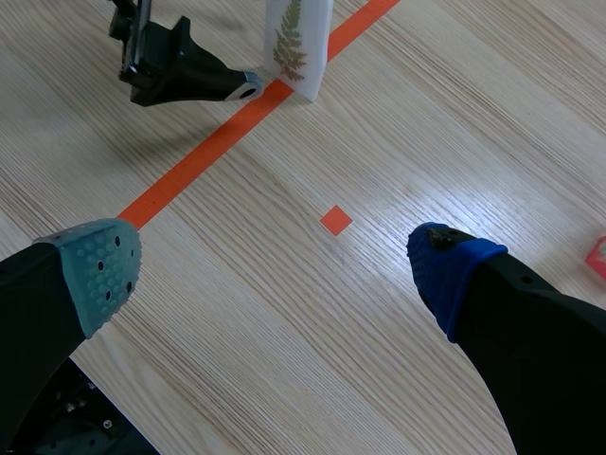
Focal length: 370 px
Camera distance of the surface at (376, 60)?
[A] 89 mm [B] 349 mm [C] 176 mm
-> [B]
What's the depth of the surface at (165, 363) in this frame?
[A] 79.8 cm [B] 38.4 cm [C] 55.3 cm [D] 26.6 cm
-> [D]
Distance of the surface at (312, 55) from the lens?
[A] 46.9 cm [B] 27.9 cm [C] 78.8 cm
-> [B]
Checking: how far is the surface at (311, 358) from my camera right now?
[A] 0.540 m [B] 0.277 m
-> [B]
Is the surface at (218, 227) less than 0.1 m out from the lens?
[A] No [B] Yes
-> [A]
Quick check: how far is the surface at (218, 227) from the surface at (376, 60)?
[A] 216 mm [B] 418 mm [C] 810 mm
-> [A]
